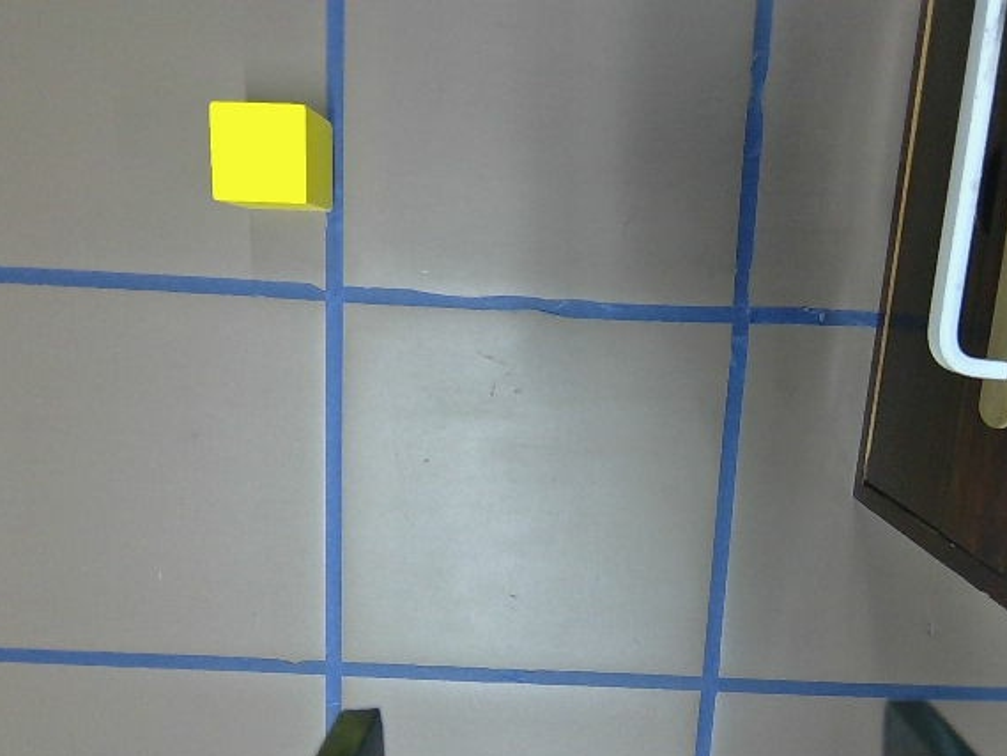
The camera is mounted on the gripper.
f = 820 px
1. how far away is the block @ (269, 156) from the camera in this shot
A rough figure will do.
Roughly 42 centimeters from the viewpoint.
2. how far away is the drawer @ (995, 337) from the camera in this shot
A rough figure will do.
Roughly 35 centimeters from the viewpoint.
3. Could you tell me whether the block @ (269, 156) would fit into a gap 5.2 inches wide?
Yes.
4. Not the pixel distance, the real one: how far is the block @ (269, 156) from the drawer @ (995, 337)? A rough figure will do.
I'd say 35 centimeters.
